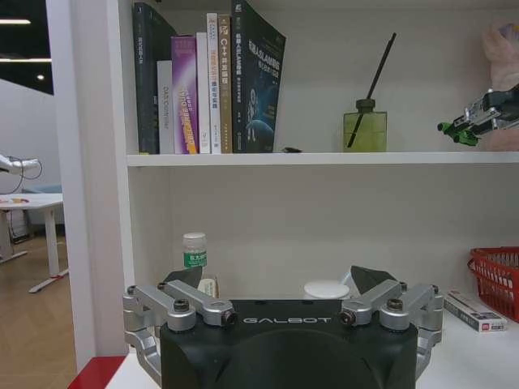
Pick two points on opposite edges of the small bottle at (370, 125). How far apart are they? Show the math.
Actual size ≈ 8.7 cm
Opposite edges: (344, 125), (386, 125)
Size in pixels = 386 − 344 = 42 px
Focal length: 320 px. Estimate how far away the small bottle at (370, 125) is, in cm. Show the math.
Distance = focal length × actual size / size in pixels = 320 × 8.7 / 42 = 66.3 cm
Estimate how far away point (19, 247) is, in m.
4.069
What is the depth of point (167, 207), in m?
0.739
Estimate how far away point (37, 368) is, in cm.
171.5
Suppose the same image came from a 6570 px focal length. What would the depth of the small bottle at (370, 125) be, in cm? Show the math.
Distance = focal length × actual size / size in pixels = 6570 × 8.7 / 42 = 1360.9 cm
